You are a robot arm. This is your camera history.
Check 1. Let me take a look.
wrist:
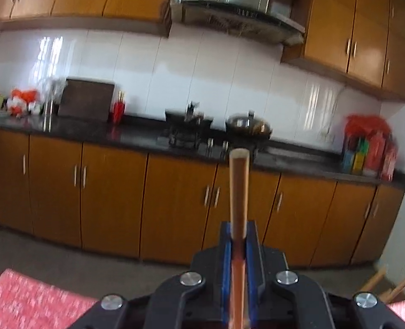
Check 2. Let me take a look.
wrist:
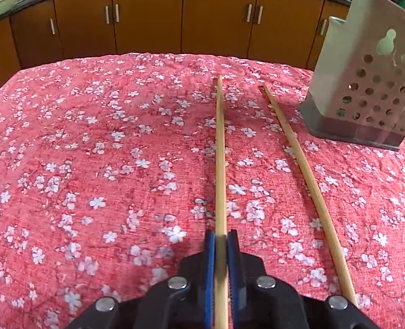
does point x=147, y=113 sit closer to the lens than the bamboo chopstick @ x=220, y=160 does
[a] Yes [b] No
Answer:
b
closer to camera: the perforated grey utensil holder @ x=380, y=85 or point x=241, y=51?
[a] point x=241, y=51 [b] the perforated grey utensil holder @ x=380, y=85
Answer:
b
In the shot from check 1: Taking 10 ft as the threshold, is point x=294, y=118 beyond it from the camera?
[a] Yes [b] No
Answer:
b
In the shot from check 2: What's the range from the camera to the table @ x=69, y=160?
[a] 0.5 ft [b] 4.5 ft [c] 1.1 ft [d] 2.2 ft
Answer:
a
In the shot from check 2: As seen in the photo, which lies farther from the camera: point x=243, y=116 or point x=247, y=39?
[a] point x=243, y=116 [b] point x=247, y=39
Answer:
b
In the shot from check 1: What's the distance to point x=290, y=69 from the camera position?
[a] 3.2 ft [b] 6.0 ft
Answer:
b
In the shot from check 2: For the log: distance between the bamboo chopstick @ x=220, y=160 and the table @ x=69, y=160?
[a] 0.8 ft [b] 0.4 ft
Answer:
b
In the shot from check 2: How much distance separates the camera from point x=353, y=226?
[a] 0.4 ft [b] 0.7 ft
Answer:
a
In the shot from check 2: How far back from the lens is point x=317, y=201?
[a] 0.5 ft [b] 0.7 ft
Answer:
a
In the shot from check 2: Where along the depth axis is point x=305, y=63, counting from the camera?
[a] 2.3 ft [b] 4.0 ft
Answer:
b
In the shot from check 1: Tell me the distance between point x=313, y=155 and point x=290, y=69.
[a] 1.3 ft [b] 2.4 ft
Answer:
b
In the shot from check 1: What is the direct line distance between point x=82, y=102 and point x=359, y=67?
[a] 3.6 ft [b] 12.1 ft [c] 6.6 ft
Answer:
c
